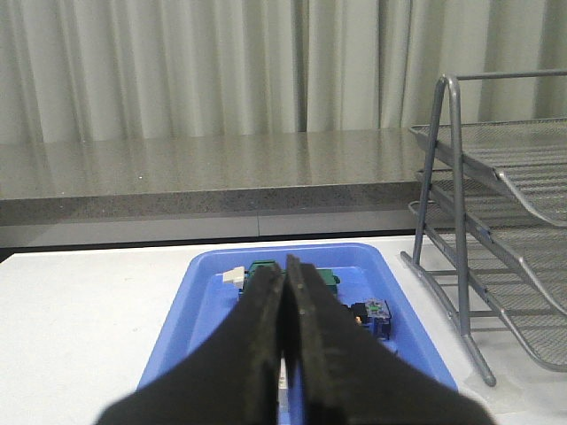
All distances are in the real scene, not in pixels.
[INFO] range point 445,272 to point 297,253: 20.0 cm
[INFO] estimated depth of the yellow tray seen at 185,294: Not found
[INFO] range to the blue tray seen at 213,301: 55.5 cm
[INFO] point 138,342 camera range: 48.3 cm
